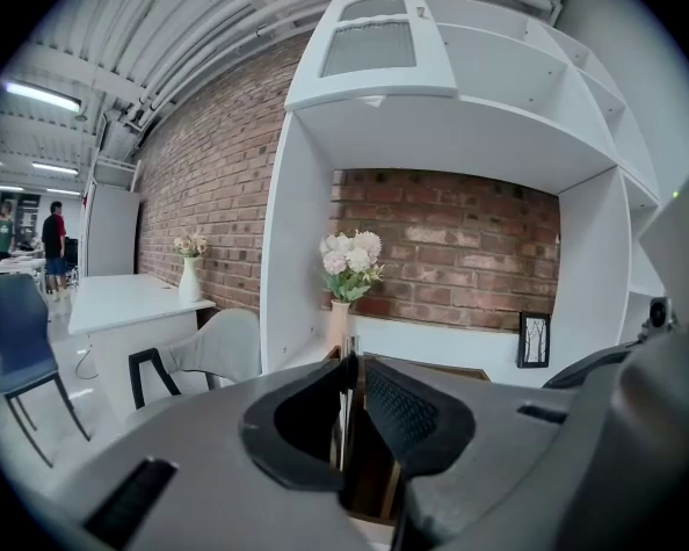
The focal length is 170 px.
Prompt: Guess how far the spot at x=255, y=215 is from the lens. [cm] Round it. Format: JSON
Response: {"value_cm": 66}

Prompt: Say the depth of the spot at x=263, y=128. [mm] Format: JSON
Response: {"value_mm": 635}

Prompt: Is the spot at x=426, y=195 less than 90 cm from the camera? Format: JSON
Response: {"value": true}

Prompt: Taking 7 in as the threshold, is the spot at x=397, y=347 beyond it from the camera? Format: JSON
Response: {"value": true}

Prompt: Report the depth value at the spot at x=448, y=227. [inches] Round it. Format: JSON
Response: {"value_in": 18}

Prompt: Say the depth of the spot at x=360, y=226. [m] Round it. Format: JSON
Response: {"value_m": 0.54}

